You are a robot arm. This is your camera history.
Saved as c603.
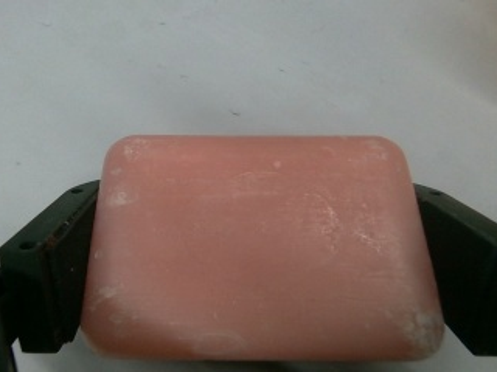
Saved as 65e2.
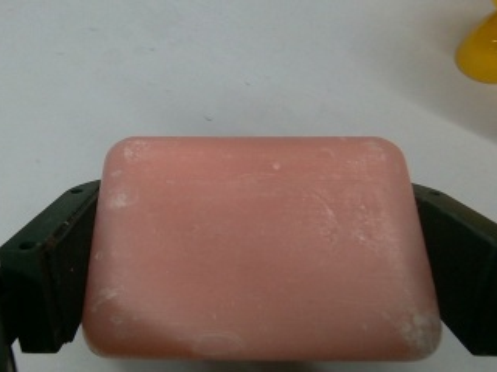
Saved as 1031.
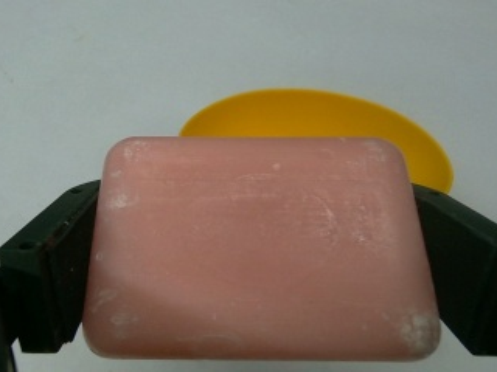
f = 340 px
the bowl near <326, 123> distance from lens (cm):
18.5
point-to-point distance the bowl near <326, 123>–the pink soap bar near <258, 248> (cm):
12.8
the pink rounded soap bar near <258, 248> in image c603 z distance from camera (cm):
7.0
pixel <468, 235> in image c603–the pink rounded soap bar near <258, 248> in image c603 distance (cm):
4.3
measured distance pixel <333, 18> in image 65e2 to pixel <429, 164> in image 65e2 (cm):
9.4
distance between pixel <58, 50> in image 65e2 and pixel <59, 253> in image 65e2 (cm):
14.7
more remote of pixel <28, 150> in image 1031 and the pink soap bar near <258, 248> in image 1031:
pixel <28, 150> in image 1031
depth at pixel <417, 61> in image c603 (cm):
13.7
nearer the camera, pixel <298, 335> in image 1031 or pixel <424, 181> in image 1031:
pixel <298, 335> in image 1031
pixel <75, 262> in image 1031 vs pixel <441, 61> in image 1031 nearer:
pixel <75, 262> in image 1031
